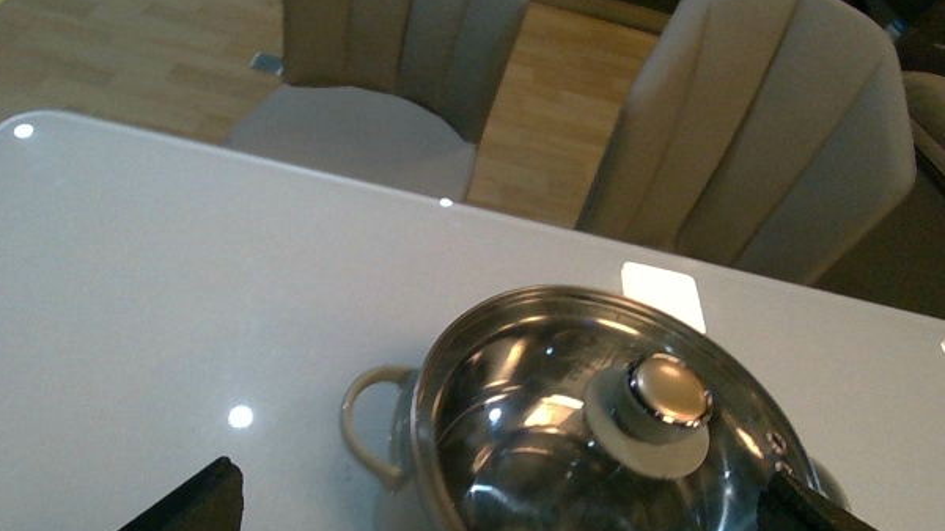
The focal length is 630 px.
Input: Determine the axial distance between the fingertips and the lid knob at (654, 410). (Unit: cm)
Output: Approx. 17.2 cm.
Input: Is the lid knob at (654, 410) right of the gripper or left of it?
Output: That's right.
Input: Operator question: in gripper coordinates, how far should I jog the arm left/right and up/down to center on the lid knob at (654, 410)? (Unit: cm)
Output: Move 9.5 cm right and 10.6 cm down.
